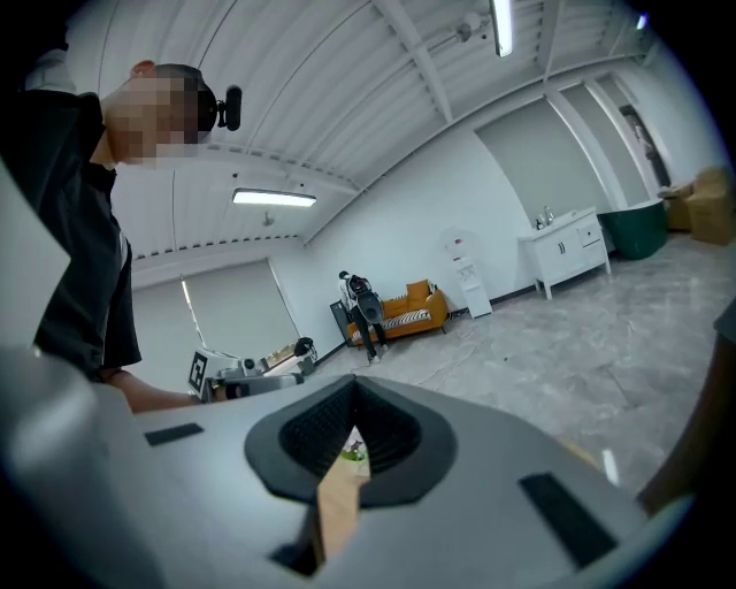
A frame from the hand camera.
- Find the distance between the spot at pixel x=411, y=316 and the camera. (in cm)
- Approximately 251.6 cm.
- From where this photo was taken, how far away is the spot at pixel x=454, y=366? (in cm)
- I'd say 146.6 cm.
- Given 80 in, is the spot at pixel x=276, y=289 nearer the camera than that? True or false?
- False.
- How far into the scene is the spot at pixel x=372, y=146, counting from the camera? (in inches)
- Depth: 82.2 in.
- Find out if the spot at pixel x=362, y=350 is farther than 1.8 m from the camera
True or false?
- True.
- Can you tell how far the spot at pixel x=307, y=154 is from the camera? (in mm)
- It's about 1768 mm away.
